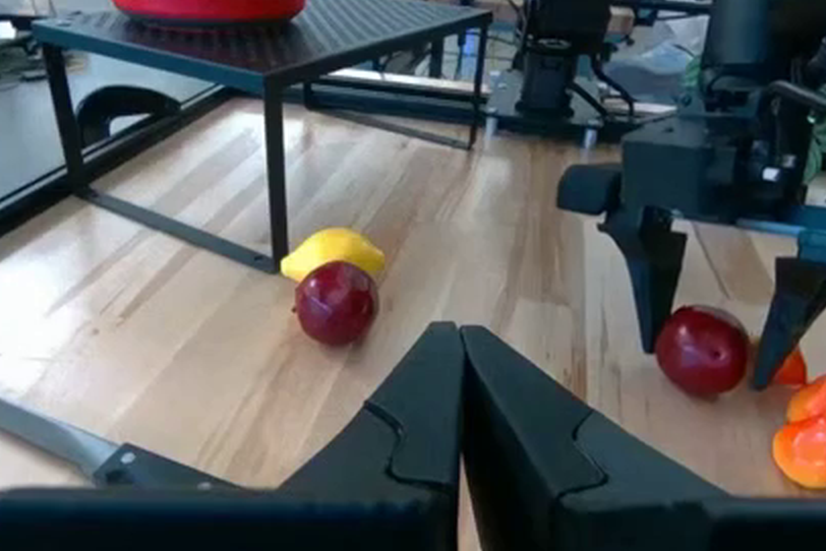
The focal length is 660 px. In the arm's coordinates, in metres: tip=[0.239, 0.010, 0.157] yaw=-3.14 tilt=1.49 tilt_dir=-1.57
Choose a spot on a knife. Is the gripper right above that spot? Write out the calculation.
Knife: pixel (114, 462)
Spot straight below the gripper: below the image
Gap right in the image ≈ -0.123 m
Gap up in the image ≈ 0.128 m
Image right, in the arm's axes = (cos(yaw), sin(yaw)) = (cos(-3.14), sin(-3.14)) = (-1.000, -0.002)
Image up, in the arm's axes = (-sin(yaw), cos(yaw)) = (0.002, -1.000)
Move = gap right × image right + gap up × image up = -0.123 × (-1.000, -0.002) + 0.128 × (0.002, -1.000) = (0.123, -0.128) m
Goal = tip + move = (0.239, 0.010) + (0.123, -0.128) = (0.362, -0.118) m
Distance to move = √(0.123² + (-0.128)²) = 0.178 m
Lined up (within 0.02 m)? 0.178 ≥ 0.02, so no
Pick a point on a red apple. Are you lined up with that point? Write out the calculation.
Red apple: pixel (702, 346)
Spot straight below the gripper: below the image
Gap right in the image ≈ 0.160 m
Gap up in the image ≈ 0.206 m
Image right, in the arm's axes = (cos(yaw), sin(yaw)) = (cos(-3.14), sin(-3.14)) = (-1.000, -0.002)
Image up, in the arm's axes = (-sin(yaw), cos(yaw)) = (0.002, -1.000)
Move = gap right × image right + gap up × image up = 0.160 × (-1.000, -0.002) + 0.206 × (0.002, -1.000) = (-0.160, -0.206) m
Goal = tip + move = (0.239, 0.010) + (-0.160, -0.206) = (0.079, -0.196) m
Distance to move = √((-0.160)² + (-0.206)²) = 0.261 m
Lined up (within 0.02 m)? 0.261 ≥ 0.02, so no
